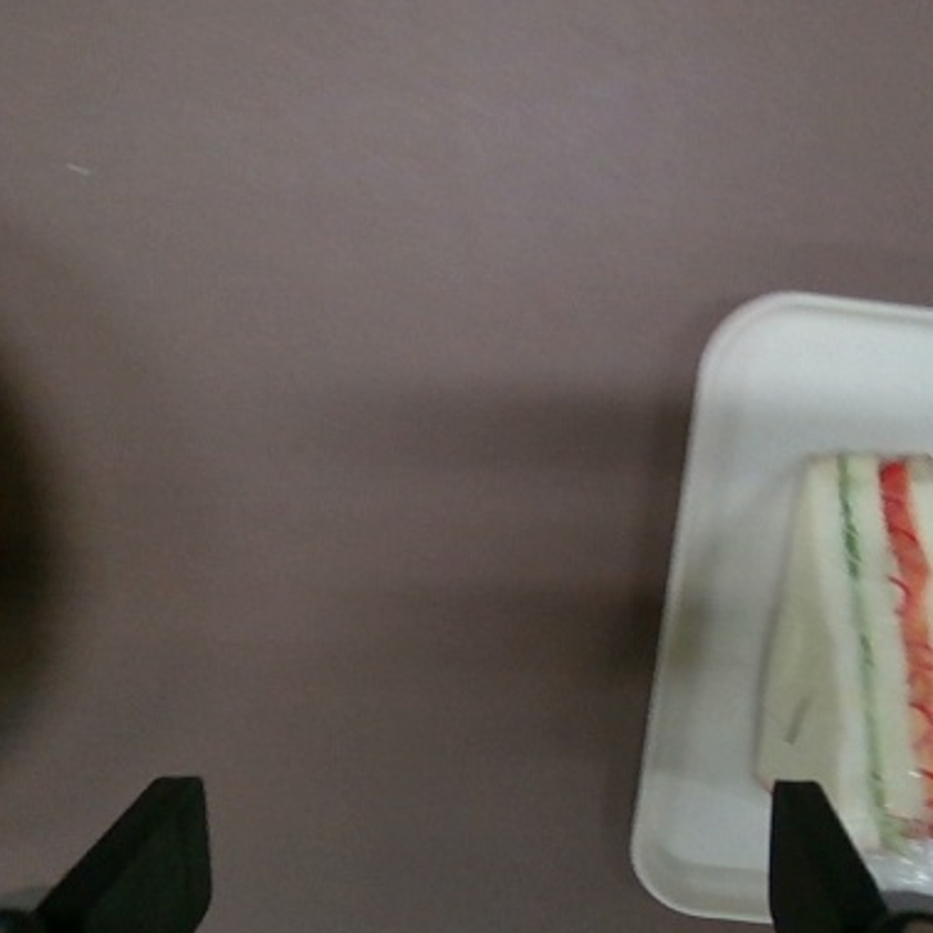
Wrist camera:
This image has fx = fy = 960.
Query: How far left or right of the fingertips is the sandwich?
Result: 12.1 centimeters to the right
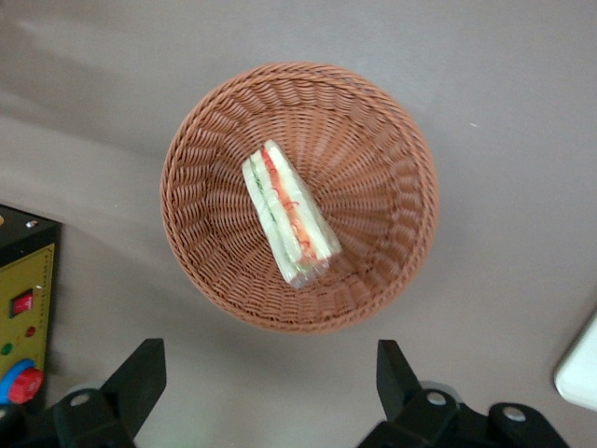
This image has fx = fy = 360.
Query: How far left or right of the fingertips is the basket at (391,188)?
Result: 11.5 centimeters to the right
